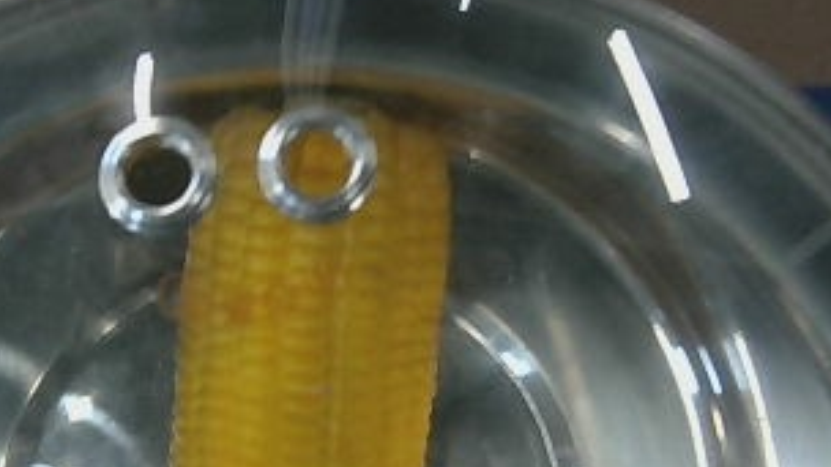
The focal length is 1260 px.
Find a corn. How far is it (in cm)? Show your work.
Location: (310, 323)
Opposite edges: (178, 349), (434, 363)
Span in the image = √((434 - 178)² + (363 - 349)²) = 256 px
True span ≈ 4.9 cm
Distance = focal length · true span / span in the image = 1260 · 4.9 / 256 = 24.1 cm
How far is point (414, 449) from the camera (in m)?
0.243
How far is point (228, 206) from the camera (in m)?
0.235
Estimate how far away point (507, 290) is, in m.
0.280
